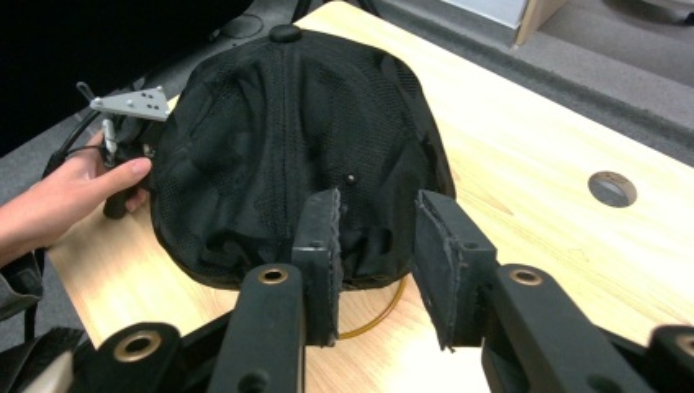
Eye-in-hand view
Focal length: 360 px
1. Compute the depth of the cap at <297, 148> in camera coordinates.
159 mm
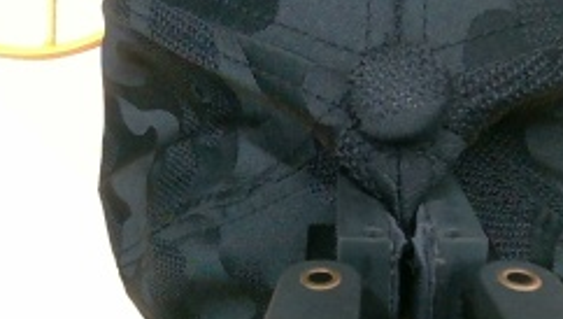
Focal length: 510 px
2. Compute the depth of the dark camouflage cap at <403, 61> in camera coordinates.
86 mm
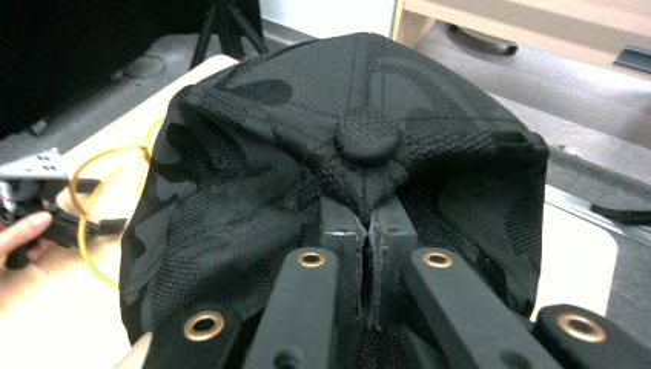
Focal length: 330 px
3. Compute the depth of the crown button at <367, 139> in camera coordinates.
90 mm
